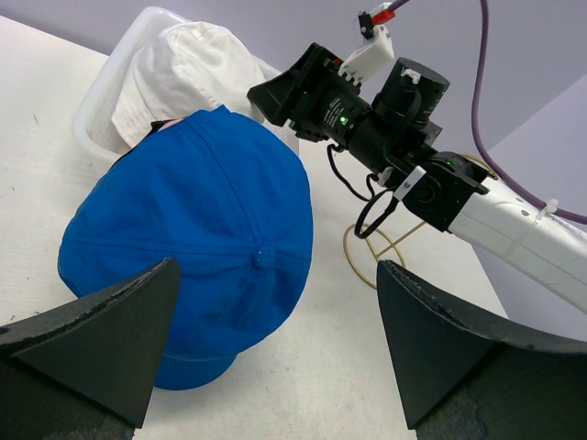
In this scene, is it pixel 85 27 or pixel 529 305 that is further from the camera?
pixel 529 305

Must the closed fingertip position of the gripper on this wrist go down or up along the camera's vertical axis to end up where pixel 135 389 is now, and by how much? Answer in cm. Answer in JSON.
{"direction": "down", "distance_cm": 3.3}

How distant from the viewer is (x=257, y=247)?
0.23 metres

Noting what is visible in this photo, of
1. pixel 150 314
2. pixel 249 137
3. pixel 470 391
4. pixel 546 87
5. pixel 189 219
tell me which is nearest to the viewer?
pixel 470 391

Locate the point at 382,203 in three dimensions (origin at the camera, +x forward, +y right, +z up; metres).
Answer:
(0.772, 0.193, 0.045)

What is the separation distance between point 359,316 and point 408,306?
0.46m

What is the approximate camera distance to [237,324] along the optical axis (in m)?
0.25

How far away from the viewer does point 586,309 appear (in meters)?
0.31

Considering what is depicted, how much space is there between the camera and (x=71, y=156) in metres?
0.45

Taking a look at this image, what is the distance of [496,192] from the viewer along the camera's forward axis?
1.065ft

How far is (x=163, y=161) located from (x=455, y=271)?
71.3 centimetres

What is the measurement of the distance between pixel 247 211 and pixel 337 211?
46.0 centimetres

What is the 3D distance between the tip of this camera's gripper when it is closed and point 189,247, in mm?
82

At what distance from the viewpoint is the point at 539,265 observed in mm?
318

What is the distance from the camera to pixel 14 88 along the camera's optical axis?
0.46 meters

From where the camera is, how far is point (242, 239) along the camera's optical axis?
0.22m

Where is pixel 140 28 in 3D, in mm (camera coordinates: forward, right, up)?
(495, -209, 271)

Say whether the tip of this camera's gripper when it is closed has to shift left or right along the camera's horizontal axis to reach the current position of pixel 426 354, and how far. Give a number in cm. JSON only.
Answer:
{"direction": "right", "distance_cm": 4.1}

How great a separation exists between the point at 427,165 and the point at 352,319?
28.4 centimetres

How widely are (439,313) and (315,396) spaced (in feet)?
1.30

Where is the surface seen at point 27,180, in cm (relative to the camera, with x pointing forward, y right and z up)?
(40.2, -29.8, 4.9)

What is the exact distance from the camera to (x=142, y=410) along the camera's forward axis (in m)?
0.11

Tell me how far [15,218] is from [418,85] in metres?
0.42

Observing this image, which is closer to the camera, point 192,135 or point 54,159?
point 192,135

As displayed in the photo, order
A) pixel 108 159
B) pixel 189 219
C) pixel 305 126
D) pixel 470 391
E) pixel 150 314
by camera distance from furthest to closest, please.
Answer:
pixel 305 126 → pixel 108 159 → pixel 189 219 → pixel 150 314 → pixel 470 391

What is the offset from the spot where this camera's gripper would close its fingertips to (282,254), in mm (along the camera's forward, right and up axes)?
(94, -1, -3)

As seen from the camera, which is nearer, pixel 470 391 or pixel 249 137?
pixel 470 391
